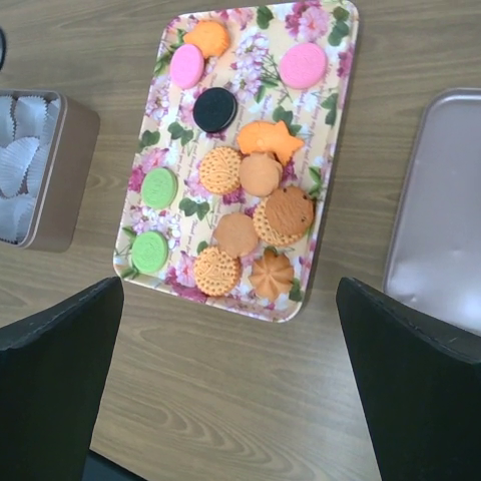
For my lab report, what is the width of the black cookie at [216, 105]?
A: 2.5 cm
B: 4.6 cm
=> B
What distance is the black cookie at [216, 105] from the camera at?
A: 39.2 cm
B: 21.6 cm
=> A
Camera-to-floral tray range?
A: 4.8 cm
B: 39.3 cm
C: 9.7 cm
D: 19.5 cm
=> B
